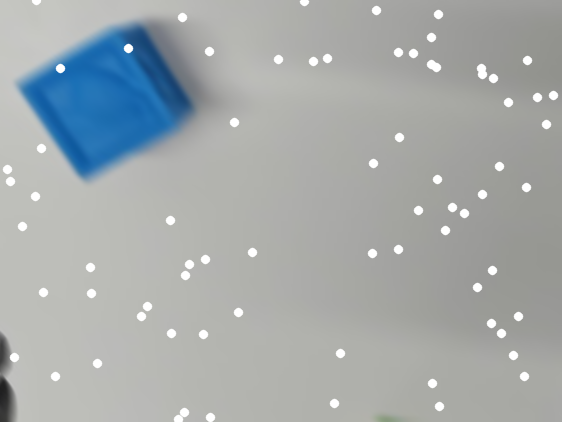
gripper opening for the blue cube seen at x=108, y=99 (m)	0.07
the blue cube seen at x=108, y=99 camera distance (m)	0.34
